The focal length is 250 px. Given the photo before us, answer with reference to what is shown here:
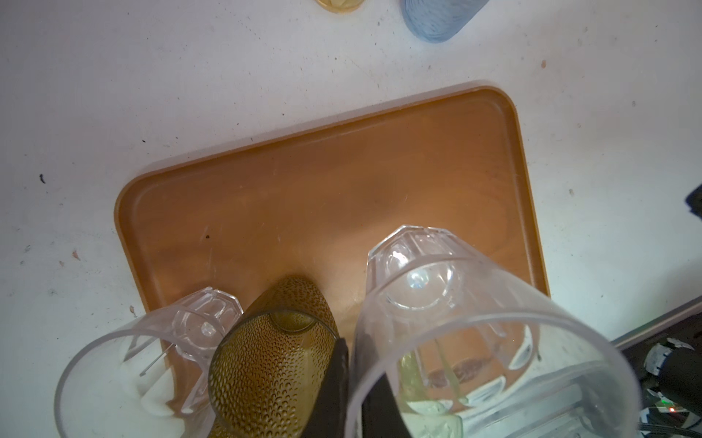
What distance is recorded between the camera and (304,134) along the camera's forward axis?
0.22 meters

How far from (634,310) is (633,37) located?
11.92 inches

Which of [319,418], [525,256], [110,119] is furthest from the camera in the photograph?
[525,256]

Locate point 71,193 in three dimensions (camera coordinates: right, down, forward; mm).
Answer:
(-238, -17, 207)

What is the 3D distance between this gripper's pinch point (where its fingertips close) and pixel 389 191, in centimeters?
17.1

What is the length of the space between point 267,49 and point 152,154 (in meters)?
0.13

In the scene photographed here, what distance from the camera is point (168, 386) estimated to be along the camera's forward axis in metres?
0.20

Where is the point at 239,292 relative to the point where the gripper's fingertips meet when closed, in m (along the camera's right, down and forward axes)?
(-0.105, 0.017, 0.134)

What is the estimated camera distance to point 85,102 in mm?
204

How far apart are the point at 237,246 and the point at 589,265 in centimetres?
39.2

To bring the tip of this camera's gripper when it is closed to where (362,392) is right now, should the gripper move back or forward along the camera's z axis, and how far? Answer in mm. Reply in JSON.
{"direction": "back", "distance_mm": 28}

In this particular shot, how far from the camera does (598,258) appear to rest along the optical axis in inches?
11.47

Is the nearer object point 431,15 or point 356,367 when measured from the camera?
point 356,367

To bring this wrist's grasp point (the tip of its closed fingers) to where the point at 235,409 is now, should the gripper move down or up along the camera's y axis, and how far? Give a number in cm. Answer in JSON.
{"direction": "down", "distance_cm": 5.7}

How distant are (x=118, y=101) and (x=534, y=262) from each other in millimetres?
428

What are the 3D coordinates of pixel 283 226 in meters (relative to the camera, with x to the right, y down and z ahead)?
(-0.065, 0.010, 0.231)

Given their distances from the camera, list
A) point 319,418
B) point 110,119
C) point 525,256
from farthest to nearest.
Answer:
point 525,256
point 110,119
point 319,418

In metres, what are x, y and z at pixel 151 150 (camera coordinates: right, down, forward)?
(-0.176, -0.052, 0.214)

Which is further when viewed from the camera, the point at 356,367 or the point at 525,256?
the point at 525,256

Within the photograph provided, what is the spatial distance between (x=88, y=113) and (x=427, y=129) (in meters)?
0.30

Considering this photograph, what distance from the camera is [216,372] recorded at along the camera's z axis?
0.14 m

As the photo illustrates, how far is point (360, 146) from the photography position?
0.779 feet

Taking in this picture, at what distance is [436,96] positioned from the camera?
0.25 metres

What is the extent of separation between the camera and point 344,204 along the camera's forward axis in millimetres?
238

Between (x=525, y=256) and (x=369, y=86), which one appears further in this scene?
(x=525, y=256)

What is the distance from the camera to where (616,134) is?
285 millimetres

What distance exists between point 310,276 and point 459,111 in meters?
0.21
